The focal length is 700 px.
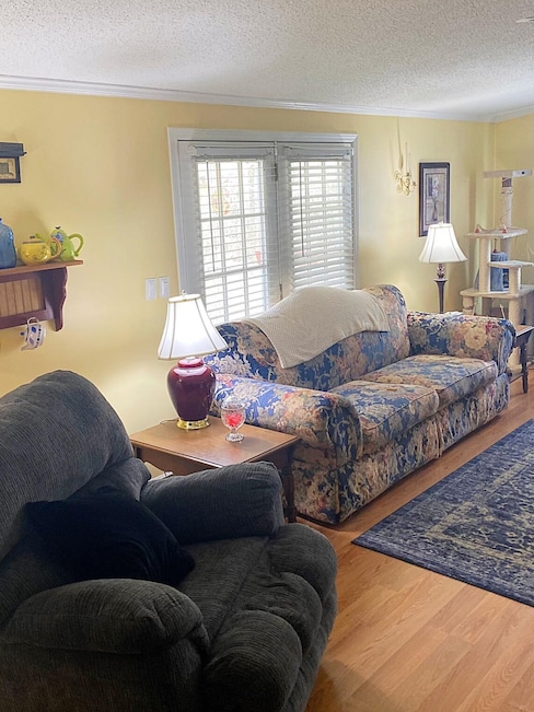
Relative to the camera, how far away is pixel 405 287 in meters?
5.93

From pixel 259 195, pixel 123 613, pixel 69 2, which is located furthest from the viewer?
pixel 259 195

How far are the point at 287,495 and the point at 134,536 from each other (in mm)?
1217

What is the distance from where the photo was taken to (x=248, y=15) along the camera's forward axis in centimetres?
270

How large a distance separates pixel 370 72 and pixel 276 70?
74 cm

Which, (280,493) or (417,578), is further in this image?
(417,578)

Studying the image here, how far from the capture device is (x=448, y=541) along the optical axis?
326 centimetres

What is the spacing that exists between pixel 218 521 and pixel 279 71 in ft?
8.07

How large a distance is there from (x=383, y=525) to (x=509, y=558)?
591 millimetres

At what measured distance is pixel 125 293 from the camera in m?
3.56

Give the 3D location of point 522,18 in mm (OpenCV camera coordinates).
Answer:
(1263, -1671, 3378)

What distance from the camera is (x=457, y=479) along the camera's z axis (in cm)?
392

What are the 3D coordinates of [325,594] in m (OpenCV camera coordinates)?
(0.18, 0.74, 2.23)

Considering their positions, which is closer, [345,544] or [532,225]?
[345,544]

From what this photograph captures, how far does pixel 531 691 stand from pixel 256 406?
5.30ft

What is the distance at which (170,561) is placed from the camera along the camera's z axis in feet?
6.99

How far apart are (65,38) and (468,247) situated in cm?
507

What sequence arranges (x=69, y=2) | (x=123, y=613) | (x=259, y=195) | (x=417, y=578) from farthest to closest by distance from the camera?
1. (x=259, y=195)
2. (x=417, y=578)
3. (x=69, y=2)
4. (x=123, y=613)

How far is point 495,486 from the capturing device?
3819 mm

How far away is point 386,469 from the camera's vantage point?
3.74m

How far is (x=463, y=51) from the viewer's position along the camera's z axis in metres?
3.95

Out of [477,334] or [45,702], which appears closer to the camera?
[45,702]

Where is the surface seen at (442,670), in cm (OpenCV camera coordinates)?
(60, 107, 246)
